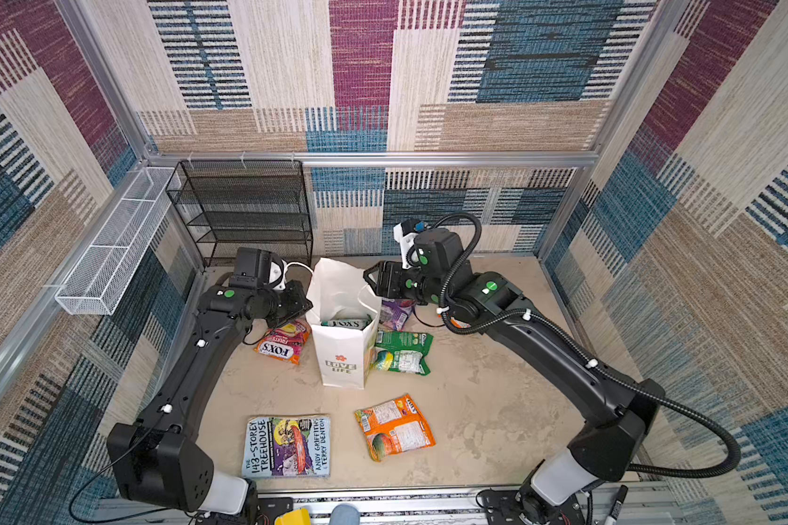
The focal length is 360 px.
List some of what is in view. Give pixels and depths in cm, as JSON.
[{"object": "large orange fruits candy bag", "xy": [394, 426], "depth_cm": 84.1}, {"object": "treehouse paperback book", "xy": [275, 447], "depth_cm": 81.3}, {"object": "white wire mesh basket", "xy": [100, 281], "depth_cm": 71.8}, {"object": "pink yellow Fox's candy bag", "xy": [287, 341], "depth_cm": 98.1}, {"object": "green spring tea candy bag", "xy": [399, 351], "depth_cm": 97.2}, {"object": "black wire shelf rack", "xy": [228, 206], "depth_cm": 110.5}]
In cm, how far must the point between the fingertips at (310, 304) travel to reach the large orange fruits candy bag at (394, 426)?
34.8
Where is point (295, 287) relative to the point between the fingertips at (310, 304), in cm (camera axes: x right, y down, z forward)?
-1.6, -3.8, -10.1
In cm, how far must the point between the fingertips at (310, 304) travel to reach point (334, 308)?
21.8
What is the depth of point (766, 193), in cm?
58.0
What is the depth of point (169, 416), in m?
0.425
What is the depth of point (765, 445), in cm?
59.3
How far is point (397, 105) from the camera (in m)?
0.883
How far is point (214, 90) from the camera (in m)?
0.837
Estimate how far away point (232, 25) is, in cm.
73.8
